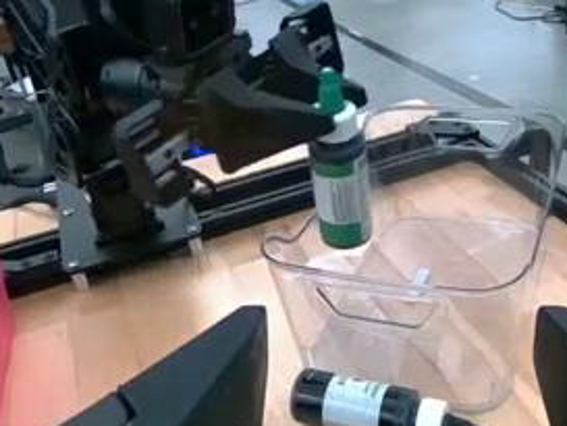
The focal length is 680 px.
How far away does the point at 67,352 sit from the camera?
54.6 cm

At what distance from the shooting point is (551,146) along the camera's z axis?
0.63 meters

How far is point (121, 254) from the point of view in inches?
24.50

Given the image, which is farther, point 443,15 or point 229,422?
point 443,15

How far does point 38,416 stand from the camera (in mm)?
488

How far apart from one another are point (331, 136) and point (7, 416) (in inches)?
12.18

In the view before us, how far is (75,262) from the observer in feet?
2.01

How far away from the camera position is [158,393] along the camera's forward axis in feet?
0.24

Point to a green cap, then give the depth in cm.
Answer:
[331,92], 38.5 cm

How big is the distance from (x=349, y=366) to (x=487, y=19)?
3832 mm

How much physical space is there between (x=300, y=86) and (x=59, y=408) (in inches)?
11.16

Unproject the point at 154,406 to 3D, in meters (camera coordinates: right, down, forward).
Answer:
(-0.013, 0.020, 0.071)

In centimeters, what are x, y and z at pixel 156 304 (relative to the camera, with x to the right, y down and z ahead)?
(-10.5, 7.7, 58.1)

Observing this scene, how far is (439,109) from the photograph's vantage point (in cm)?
79.4

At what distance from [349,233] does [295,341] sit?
0.324ft

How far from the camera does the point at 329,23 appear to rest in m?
0.47

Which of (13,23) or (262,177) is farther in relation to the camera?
(262,177)
